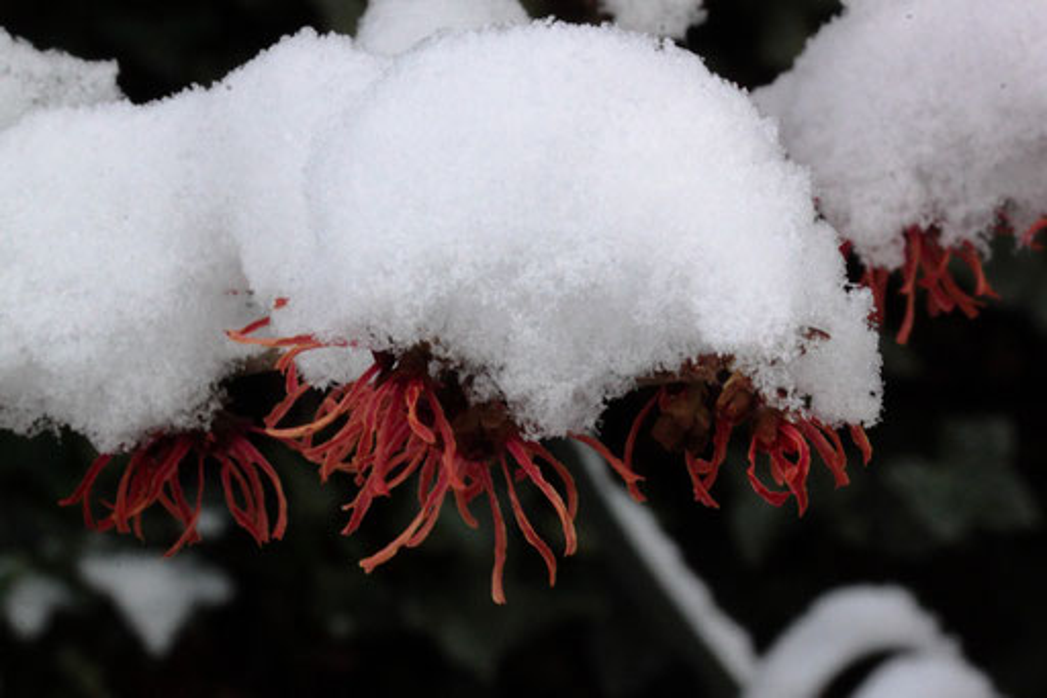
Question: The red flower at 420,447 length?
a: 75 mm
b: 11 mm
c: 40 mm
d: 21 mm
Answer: c

